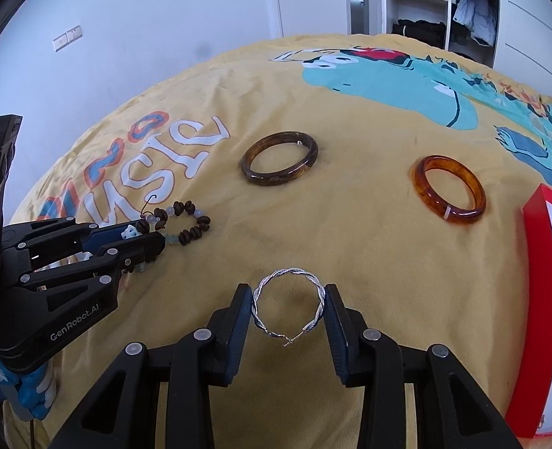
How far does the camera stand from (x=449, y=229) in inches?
5.54

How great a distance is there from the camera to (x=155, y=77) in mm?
1121

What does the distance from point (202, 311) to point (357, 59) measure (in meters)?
0.568

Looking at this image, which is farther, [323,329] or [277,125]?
[277,125]

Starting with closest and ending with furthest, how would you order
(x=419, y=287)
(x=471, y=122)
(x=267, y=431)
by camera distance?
(x=267, y=431), (x=419, y=287), (x=471, y=122)

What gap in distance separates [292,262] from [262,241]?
28 mm

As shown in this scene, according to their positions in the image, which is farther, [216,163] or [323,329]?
[216,163]

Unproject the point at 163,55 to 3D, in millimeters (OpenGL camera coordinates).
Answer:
(-735, 1083, -1075)

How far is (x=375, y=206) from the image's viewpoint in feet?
0.543

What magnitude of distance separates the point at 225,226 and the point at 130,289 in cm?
8.9

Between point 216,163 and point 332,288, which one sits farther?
point 216,163

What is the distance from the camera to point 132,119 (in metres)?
0.377

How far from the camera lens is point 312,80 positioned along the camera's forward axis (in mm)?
329

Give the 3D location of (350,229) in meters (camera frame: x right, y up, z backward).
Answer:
(0.052, -0.003, -0.158)

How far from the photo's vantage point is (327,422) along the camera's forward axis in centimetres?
8.5

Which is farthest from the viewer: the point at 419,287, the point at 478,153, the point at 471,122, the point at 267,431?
the point at 471,122

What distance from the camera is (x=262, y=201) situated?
0.187 metres

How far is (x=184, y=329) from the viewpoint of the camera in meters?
0.127

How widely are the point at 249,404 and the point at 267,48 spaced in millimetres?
833

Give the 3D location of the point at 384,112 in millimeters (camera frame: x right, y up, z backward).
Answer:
(131, 139, -240)

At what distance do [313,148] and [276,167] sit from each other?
1.53 inches

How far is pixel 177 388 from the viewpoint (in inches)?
1.86

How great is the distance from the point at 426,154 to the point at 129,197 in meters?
0.301
